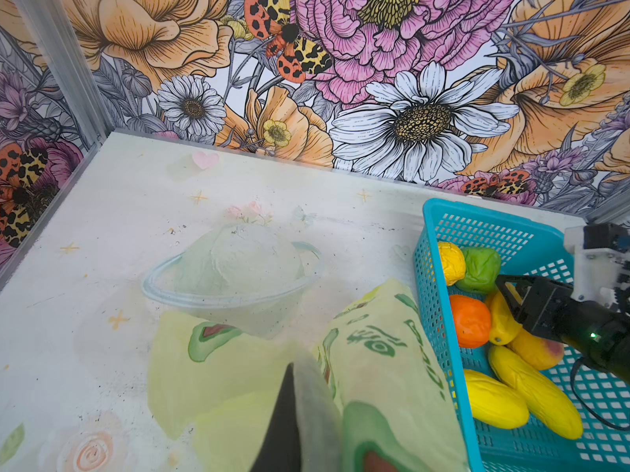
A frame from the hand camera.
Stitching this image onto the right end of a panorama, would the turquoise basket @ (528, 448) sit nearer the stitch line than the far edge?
no
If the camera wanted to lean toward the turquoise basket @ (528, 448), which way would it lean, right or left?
right
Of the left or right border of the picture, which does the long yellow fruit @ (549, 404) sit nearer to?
right
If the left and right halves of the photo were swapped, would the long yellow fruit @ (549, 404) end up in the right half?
no
